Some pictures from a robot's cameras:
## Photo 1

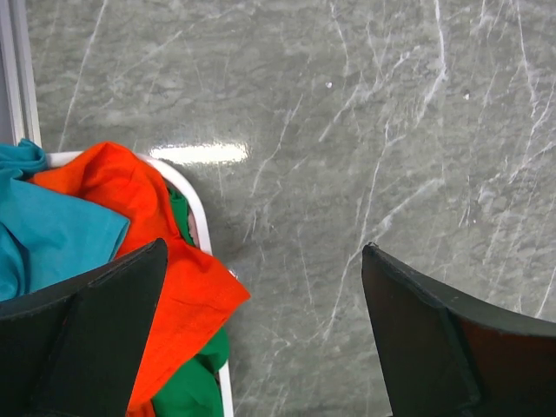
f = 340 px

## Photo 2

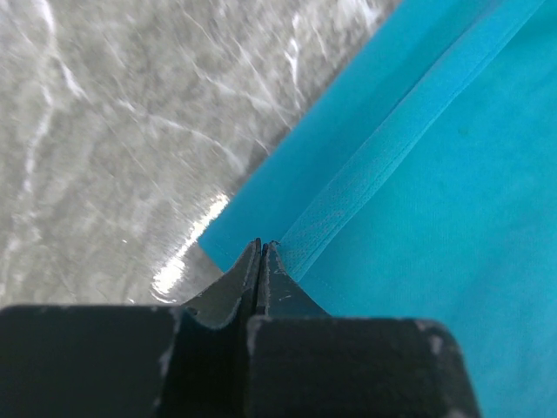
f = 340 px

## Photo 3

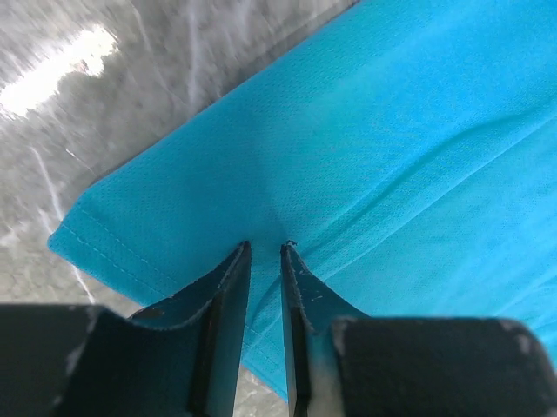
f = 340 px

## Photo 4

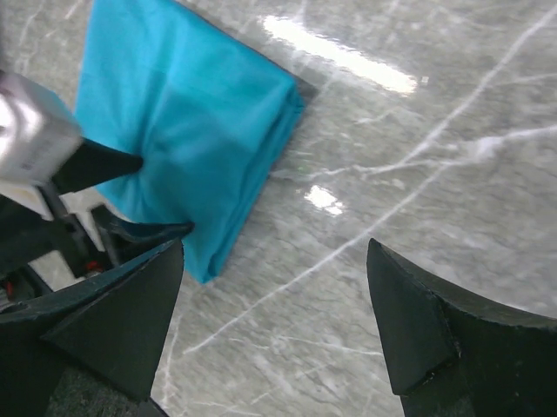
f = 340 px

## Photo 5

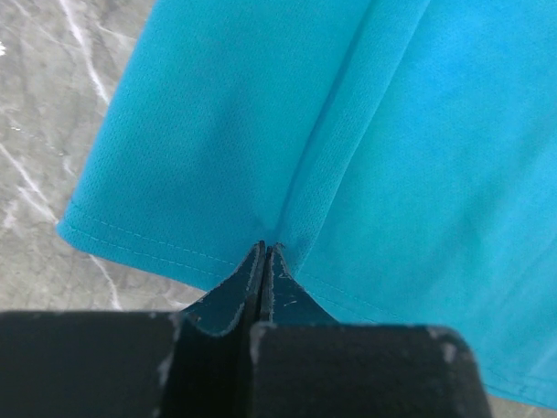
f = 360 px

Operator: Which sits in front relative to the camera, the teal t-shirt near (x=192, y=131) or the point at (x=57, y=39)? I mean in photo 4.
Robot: That's the teal t-shirt near (x=192, y=131).
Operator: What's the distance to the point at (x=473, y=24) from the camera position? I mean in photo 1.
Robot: Around 41.4 cm.
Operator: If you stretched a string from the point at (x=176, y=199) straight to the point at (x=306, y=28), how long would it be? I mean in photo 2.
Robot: It comes to 13.0 cm.
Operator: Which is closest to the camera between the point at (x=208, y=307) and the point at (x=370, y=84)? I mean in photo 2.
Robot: The point at (x=208, y=307) is in front.
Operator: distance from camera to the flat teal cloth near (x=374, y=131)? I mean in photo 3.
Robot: It's roughly 14.1 cm from the lens.
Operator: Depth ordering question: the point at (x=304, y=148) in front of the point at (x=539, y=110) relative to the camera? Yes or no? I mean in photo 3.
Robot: Yes
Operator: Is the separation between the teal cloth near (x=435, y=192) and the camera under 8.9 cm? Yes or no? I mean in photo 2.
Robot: No
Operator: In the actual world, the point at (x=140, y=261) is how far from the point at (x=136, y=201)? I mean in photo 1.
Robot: They're about 18.5 cm apart.
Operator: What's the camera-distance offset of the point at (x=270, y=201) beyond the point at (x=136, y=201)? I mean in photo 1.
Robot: Roughly 11.2 cm.
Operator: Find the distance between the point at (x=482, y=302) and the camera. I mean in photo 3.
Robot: Roughly 22.4 cm from the viewpoint.
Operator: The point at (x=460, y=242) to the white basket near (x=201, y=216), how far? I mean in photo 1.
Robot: Around 33.4 cm.
